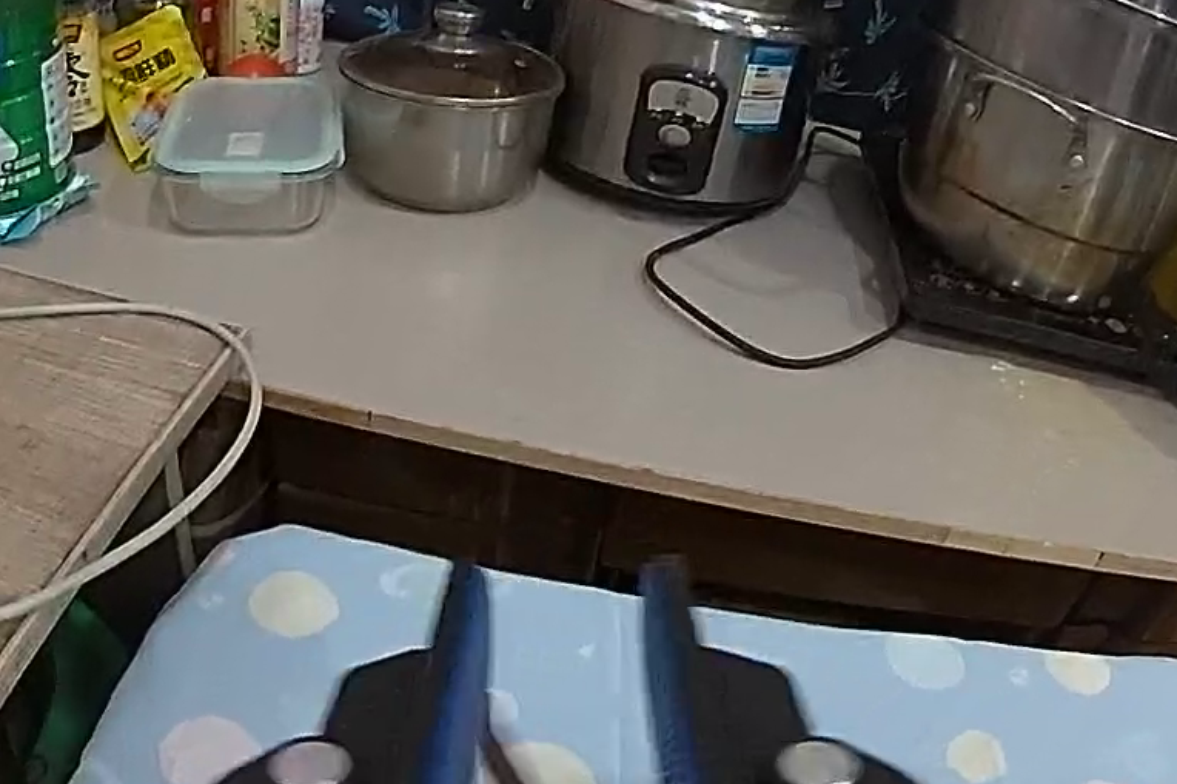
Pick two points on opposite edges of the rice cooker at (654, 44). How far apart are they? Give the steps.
Actual size ≈ 23.1 cm
Opposite edges: (555, 37), (822, 56)
Size in pixels = sqrt((822 - 555)^2 + (56 - 37)^2) = 268 px
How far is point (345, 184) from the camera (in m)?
0.801
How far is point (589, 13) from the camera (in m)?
0.759
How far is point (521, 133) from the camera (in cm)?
76.2
